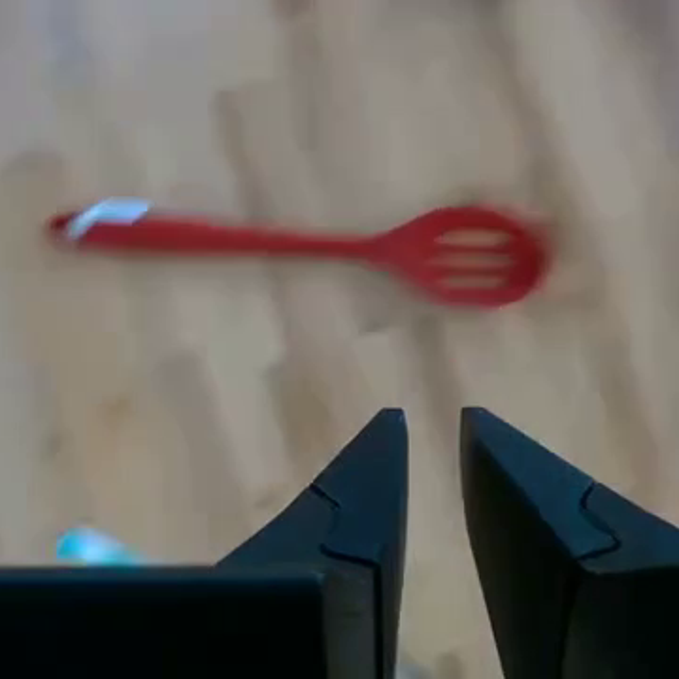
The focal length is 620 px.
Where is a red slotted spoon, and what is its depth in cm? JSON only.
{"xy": [466, 251], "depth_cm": 33.9}
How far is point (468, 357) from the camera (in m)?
0.347
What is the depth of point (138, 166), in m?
0.339
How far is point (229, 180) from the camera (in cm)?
34.2
